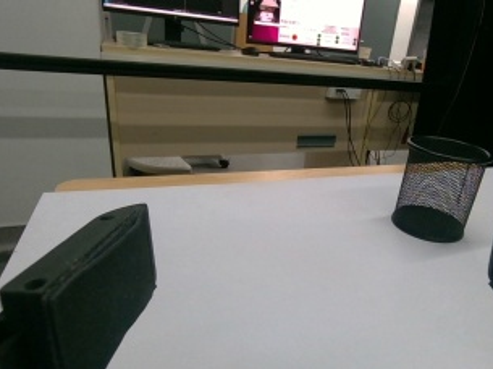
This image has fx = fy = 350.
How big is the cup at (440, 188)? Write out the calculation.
True span ≈ 12.4 cm
Edges: (429, 240), (452, 139)
Span in pixels = √((452 − 429)² + (240 − 139)²) = 104 px
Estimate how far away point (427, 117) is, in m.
1.571
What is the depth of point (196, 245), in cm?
33.3
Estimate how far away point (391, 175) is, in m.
0.587
